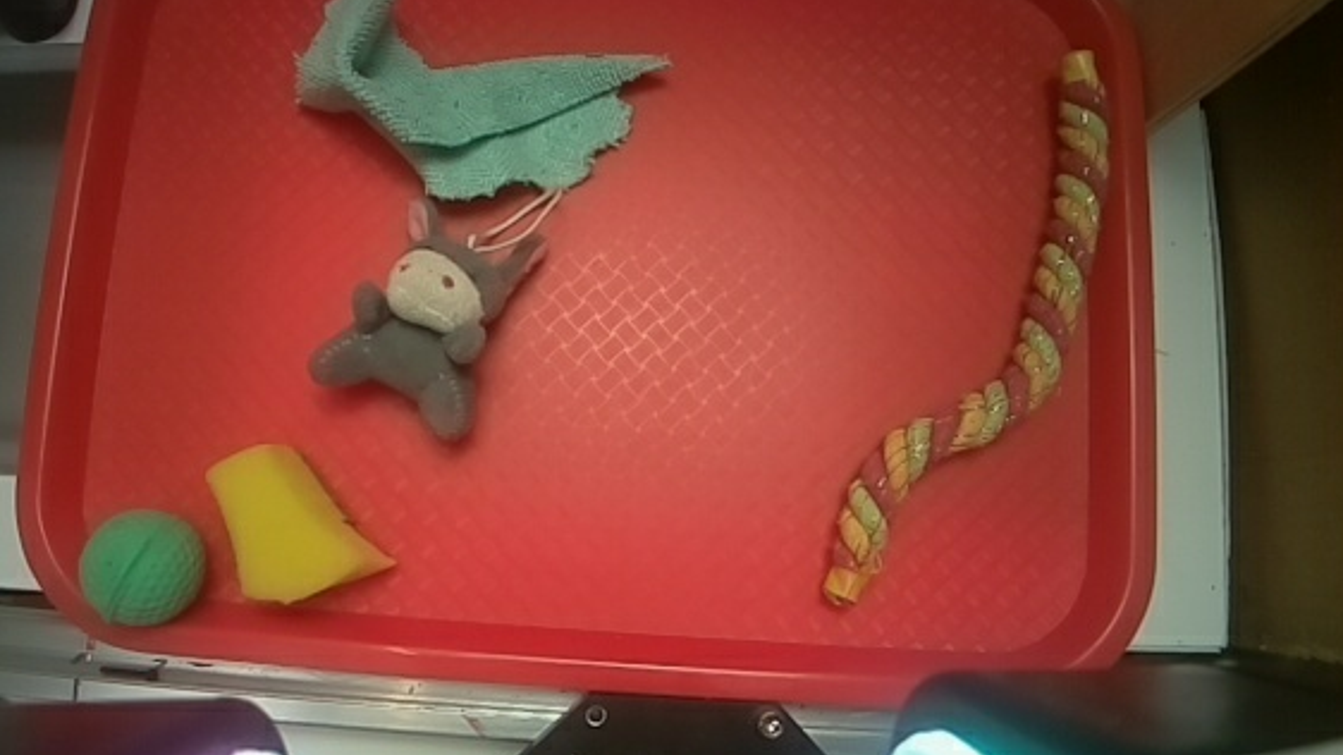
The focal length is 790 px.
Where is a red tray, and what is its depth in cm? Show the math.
Pixel: (610, 624)
Opposite edges: (51, 253), (1148, 325)
Apparent span = √((1148 − 51)² + (325 − 253)²) = 1099 px
Actual span ≈ 40.7 cm
Depth = focal length × actual span / apparent span = 790 × 40.7 / 1099 = 29.3 cm
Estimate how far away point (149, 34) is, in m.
0.307
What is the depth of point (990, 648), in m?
0.282
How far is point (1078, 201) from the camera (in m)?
0.285
